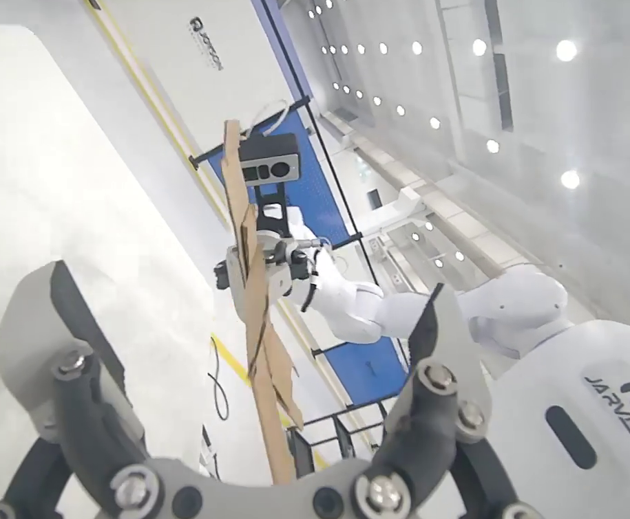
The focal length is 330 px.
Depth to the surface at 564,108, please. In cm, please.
Close to 390.3 cm.

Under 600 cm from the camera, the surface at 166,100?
Yes

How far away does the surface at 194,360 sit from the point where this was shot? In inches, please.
That's 21.7 in.

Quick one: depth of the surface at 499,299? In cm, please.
Somewhere near 56.3 cm.

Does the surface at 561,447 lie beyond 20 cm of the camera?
Yes

